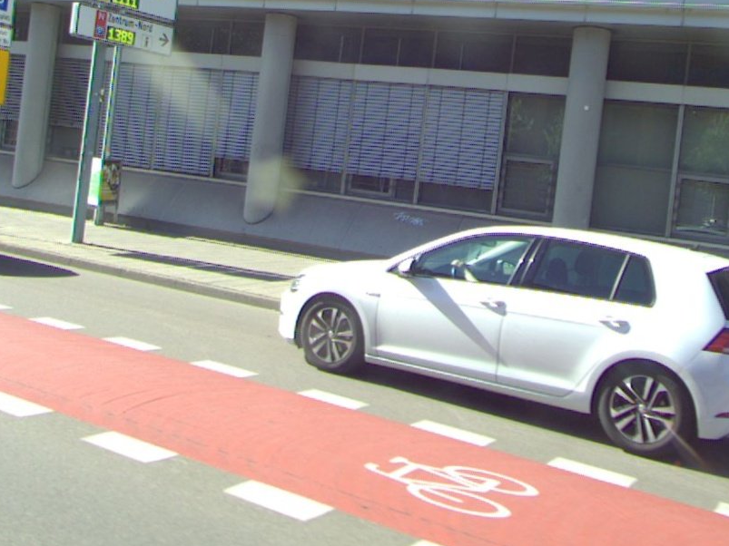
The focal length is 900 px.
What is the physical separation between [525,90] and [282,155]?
491cm

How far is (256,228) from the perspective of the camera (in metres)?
17.1

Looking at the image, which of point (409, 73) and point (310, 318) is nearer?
point (310, 318)

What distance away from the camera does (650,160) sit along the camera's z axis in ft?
49.6

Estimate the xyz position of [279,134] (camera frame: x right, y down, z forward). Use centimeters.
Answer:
(-163, -256, 1704)

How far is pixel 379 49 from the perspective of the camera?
16.9 m

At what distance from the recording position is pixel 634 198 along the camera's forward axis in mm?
15121

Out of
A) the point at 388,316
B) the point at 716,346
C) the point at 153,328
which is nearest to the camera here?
the point at 716,346

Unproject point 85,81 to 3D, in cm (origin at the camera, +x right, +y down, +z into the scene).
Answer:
(-613, -407, 1956)

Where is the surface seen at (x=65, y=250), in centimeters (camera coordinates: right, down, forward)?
(-446, -33, 1347)

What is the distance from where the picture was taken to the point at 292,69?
17.3m

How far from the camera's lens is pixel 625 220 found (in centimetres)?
1521

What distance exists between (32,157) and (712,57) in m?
13.9

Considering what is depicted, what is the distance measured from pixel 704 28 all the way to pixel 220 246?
8966 mm

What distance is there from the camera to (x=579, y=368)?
6.40 metres

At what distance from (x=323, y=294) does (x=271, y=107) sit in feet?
32.7

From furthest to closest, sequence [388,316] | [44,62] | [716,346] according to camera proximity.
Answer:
[44,62], [388,316], [716,346]

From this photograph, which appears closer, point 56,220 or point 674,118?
point 674,118

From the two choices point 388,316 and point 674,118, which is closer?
point 388,316

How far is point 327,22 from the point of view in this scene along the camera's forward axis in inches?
663

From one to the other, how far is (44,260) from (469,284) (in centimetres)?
812

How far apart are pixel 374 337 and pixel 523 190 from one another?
30.6 feet

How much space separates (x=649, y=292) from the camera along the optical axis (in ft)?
20.7
